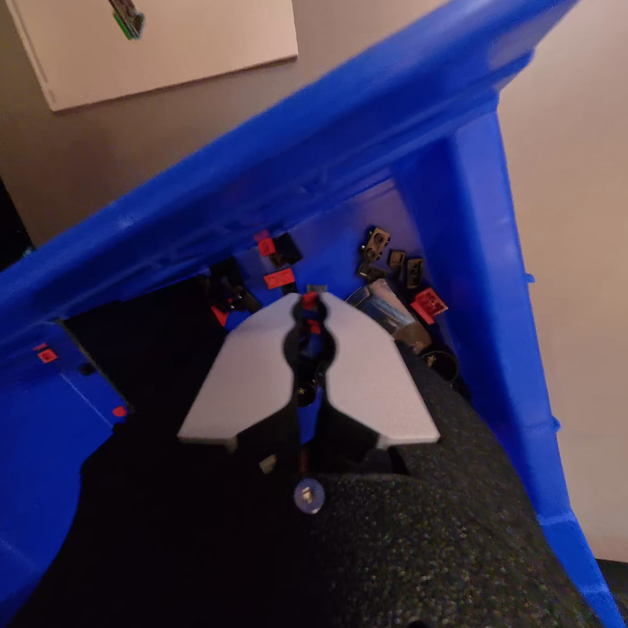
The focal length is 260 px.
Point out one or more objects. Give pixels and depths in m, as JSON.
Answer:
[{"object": "blue bin", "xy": [305, 142], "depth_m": 0.045}]

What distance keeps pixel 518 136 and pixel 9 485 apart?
0.330 m

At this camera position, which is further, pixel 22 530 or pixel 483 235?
pixel 22 530

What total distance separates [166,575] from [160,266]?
77mm

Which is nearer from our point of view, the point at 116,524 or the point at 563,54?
the point at 116,524

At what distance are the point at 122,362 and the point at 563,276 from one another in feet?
0.706

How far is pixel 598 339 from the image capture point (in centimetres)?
15.3

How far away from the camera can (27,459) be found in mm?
165

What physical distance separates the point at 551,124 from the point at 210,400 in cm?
17.9

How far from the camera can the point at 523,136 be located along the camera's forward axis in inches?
4.74

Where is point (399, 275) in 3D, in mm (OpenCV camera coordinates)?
(47, -21, 146)

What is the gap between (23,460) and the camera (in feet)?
0.535

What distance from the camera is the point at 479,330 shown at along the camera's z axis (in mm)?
117

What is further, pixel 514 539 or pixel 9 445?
pixel 9 445

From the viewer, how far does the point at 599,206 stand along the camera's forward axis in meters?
0.128

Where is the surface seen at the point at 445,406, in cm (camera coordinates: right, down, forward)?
(3.6, 2.5, 7.2)

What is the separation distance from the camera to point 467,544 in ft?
0.145

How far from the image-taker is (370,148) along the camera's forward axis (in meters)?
0.065
